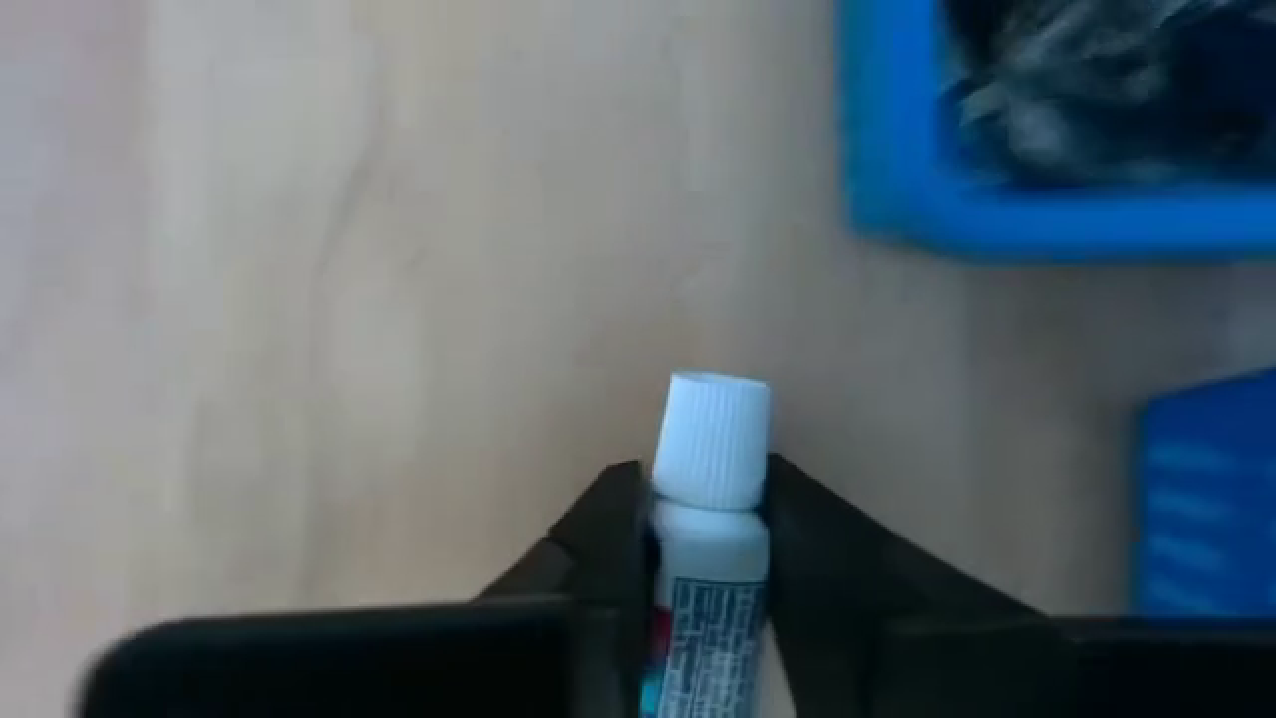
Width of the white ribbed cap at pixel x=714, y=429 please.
0.6 inches.
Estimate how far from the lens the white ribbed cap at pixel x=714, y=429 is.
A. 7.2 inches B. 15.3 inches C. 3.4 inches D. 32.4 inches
C
